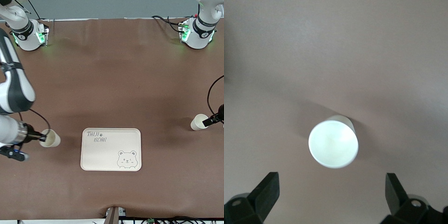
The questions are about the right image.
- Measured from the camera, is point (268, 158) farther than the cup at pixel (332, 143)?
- yes
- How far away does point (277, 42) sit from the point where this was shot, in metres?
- 0.333 m
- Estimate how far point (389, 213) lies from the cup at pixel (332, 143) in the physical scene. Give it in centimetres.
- 23.4 cm
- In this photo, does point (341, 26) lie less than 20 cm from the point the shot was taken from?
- no
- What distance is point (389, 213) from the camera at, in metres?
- 0.393 m
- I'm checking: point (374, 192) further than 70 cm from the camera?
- no
